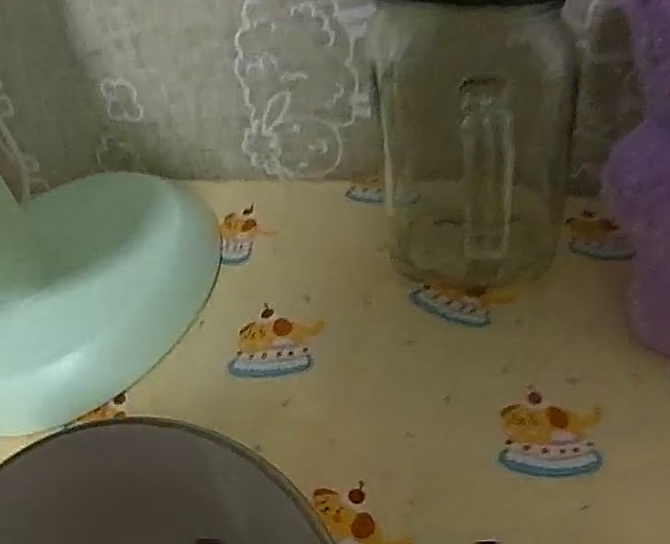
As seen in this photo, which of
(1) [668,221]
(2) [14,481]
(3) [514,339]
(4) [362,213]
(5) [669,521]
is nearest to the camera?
(2) [14,481]

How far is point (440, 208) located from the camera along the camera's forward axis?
0.210 m

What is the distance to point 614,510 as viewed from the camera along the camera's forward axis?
16.9 centimetres

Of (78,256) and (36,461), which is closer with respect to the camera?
(36,461)

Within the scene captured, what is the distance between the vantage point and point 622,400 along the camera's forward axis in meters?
0.199

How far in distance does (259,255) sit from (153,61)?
12.7 centimetres

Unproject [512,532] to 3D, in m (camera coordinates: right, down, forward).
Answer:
(0.058, 0.082, 0.170)

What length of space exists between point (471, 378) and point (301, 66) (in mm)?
176

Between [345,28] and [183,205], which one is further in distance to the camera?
[183,205]

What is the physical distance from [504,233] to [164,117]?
0.208 m

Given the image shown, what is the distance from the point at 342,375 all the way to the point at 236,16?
18.3 cm

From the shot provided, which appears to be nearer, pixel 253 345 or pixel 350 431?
pixel 350 431

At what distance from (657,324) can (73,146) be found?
0.336 m

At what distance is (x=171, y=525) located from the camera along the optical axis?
0.137 metres

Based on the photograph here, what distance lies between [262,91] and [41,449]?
21.9 centimetres

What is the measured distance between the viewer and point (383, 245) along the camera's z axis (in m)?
0.274

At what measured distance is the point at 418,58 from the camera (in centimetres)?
17.8

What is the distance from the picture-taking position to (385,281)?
10.13 inches

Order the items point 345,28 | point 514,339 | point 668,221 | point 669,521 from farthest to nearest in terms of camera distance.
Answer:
point 345,28
point 514,339
point 668,221
point 669,521

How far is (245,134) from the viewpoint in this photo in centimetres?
32.4

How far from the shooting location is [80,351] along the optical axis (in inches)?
9.32

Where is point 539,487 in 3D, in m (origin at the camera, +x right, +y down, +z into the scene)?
(0.069, 0.070, 0.180)

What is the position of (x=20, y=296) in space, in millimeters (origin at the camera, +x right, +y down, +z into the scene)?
(-154, 5, 261)
